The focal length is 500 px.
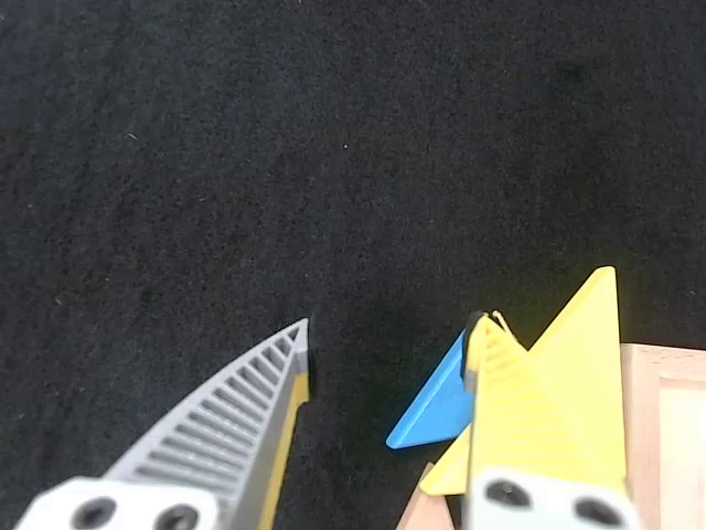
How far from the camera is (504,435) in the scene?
0.295ft

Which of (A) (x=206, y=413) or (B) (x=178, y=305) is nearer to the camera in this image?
(A) (x=206, y=413)

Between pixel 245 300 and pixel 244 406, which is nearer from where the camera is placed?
pixel 244 406

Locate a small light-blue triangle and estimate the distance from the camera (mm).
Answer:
(436,402), 151 mm

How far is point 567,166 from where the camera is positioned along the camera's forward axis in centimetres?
17.4

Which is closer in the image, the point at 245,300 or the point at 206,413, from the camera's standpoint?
the point at 206,413

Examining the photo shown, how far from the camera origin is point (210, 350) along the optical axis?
0.15 meters

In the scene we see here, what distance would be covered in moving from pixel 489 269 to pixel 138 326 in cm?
11.3

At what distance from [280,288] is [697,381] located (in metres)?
0.14

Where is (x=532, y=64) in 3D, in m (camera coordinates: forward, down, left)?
(0.179, -0.069, -0.068)

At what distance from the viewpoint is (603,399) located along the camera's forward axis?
0.499ft

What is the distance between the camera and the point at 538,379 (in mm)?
105

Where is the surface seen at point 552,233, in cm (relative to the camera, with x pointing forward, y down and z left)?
(17.0, -0.8, -7.1)

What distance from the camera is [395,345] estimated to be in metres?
0.16

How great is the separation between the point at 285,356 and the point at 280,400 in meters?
0.02

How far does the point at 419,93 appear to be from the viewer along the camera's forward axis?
6.83 inches

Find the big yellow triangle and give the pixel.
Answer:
[578, 364]

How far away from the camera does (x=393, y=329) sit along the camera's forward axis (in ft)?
0.53

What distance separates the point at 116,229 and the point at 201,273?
0.03 m
